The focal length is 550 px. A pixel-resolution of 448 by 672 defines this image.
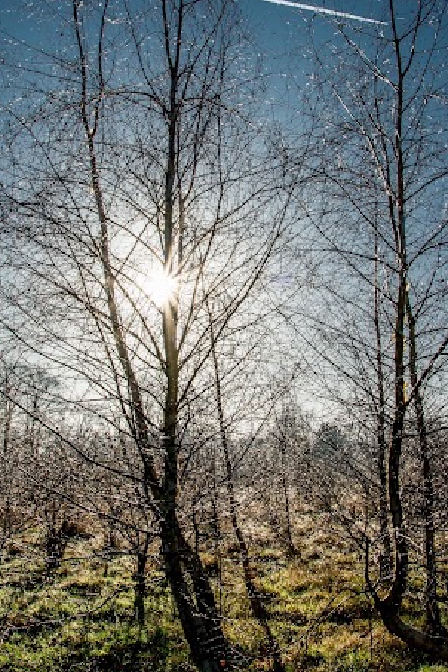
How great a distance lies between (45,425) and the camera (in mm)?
3132

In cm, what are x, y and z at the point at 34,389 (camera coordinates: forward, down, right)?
(327, 31, -111)

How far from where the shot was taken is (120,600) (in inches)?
421

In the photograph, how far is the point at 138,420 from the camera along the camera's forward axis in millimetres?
3615

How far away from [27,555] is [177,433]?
1.30 m

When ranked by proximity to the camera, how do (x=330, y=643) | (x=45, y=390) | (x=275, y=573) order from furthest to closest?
(x=275, y=573), (x=330, y=643), (x=45, y=390)

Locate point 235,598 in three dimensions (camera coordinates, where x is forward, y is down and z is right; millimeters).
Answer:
(9385, 4205, 175)

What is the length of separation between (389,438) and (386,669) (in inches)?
177

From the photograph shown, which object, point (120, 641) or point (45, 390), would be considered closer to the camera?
point (45, 390)

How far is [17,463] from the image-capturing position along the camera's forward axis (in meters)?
3.68

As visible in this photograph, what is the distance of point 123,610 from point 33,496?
6.70 meters

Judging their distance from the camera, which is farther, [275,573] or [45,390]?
[275,573]

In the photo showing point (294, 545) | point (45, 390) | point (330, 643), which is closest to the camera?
point (45, 390)

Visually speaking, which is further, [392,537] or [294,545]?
[294,545]

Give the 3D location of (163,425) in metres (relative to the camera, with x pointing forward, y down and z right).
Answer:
(3.74, 0.59, -0.40)

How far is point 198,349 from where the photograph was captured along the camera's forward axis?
12.3ft

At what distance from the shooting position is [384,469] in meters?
5.42

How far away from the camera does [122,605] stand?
10219 millimetres

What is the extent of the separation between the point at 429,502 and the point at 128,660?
5.33 metres

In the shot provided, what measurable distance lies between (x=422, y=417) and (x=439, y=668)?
4408mm

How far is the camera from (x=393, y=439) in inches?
148

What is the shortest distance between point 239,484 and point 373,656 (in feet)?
15.7

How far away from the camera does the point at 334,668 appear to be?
7.25 m
